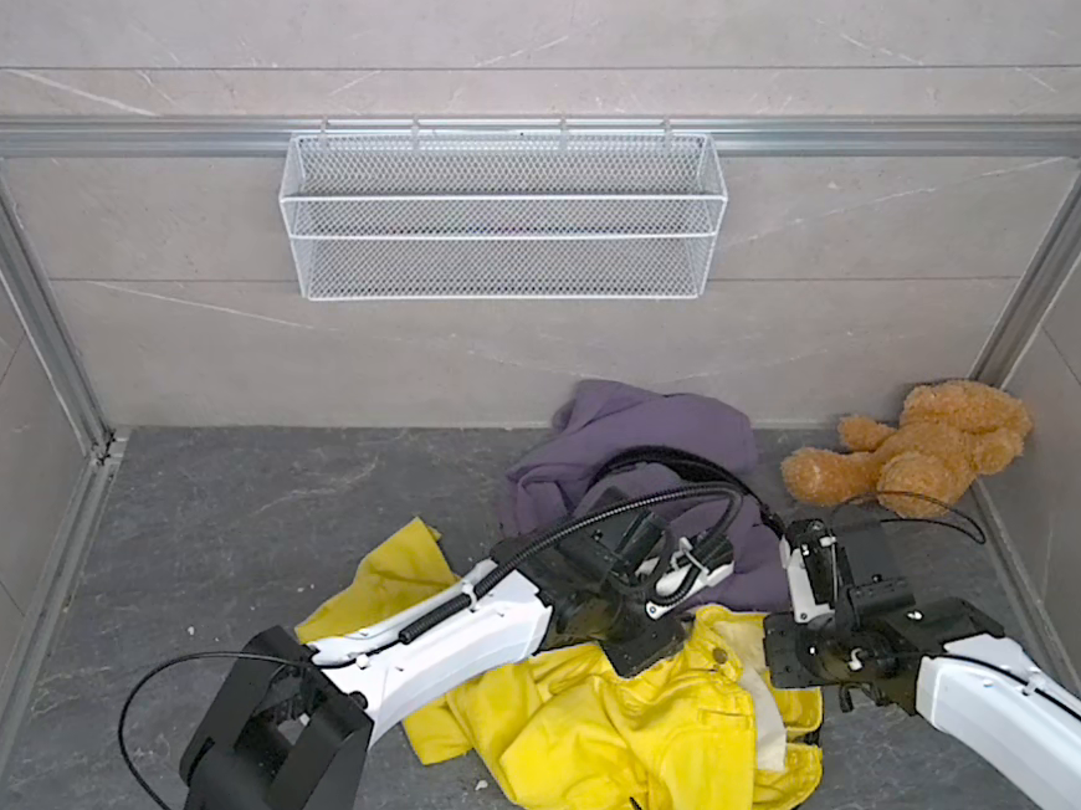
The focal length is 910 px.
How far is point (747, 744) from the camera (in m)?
0.85
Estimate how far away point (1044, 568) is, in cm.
111.3
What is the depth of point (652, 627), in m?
0.80
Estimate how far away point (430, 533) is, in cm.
110.1
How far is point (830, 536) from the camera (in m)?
0.70
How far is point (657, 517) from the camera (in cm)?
72.0
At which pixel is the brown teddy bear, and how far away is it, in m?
(947, 437), 1.109 m
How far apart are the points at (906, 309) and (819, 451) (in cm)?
20.7
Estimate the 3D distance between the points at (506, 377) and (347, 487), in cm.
25.4
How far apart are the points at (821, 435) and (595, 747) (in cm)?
60.2
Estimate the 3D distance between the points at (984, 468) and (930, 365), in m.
0.19
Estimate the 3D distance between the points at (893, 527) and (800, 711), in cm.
33.9
